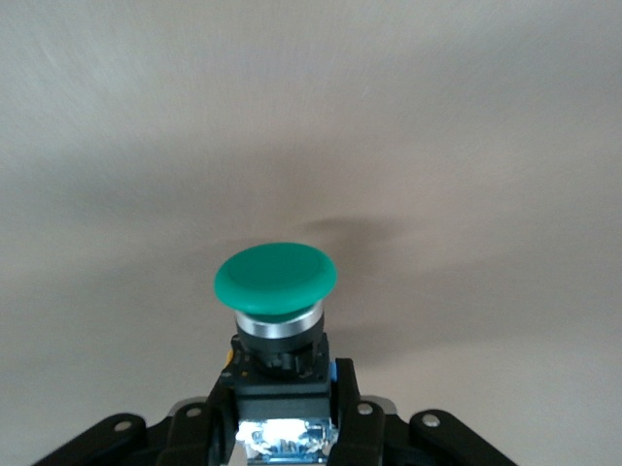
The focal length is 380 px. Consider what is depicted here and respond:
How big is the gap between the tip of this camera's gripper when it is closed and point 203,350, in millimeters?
50

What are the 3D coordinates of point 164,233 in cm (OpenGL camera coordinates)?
(-6.4, 0.2, -16.2)

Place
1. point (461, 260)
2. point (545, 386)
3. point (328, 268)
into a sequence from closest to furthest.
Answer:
point (328, 268)
point (461, 260)
point (545, 386)

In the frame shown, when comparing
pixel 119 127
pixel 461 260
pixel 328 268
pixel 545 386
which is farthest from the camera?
pixel 545 386

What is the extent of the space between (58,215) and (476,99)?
0.17 meters

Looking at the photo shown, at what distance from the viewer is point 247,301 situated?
0.11m

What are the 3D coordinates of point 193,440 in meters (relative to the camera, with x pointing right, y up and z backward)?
(-0.031, -0.053, -0.097)

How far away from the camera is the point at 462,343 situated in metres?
0.18

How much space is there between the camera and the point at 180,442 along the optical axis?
9.6 cm

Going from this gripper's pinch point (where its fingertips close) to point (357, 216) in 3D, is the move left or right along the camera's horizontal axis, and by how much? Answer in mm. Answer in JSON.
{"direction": "right", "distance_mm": 28}

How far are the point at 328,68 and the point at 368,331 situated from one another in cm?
11.7

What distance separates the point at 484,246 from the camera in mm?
162

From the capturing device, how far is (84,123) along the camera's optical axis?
0.14 m

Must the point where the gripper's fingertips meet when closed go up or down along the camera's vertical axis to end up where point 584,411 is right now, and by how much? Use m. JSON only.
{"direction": "down", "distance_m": 0.031}

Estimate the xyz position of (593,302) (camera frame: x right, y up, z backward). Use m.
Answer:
(0.129, -0.030, -0.172)

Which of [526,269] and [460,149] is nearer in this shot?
[460,149]

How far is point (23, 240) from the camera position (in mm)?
164

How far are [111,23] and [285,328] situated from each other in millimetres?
121

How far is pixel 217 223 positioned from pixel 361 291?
0.07 m

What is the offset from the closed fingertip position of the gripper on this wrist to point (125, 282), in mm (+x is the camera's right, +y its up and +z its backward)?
(-76, 41, -7)

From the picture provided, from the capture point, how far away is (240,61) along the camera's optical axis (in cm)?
13.5

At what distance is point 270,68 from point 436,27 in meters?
0.06

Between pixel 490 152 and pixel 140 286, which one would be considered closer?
pixel 490 152

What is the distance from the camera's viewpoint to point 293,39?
5.18 inches

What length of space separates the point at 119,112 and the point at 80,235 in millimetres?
58

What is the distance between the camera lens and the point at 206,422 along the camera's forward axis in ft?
0.36
